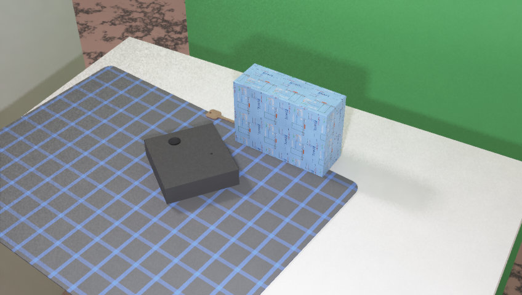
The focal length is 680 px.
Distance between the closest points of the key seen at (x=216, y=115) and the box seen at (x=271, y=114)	1.1 inches
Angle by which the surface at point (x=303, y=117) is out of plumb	0°
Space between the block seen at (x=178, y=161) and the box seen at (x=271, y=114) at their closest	1.2 inches
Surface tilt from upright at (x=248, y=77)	90°
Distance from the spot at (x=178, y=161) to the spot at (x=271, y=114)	6.6 inches
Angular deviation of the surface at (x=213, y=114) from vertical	88°
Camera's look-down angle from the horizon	40°
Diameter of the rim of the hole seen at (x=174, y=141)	0.8 inches
